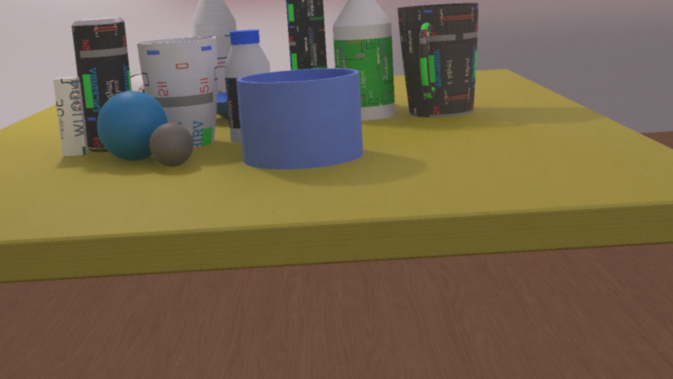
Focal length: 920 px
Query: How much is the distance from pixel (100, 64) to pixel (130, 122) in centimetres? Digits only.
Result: 10.8
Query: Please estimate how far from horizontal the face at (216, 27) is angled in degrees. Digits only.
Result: 90
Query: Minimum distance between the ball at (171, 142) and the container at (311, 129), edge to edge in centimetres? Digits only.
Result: 4.4
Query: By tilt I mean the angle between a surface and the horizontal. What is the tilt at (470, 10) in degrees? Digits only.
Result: 88
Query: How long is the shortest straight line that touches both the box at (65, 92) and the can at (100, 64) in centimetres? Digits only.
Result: 0.5
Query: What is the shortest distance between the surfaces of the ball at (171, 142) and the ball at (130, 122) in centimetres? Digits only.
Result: 0.9
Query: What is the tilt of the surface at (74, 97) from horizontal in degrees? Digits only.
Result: 89
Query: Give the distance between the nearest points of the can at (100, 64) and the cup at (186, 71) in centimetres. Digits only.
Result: 1.2
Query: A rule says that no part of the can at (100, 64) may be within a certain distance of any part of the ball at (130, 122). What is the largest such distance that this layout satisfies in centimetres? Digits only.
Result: 3.1
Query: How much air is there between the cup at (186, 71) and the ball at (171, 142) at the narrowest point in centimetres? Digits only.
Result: 6.9
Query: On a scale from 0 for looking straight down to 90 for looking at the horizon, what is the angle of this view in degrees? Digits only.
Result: 77
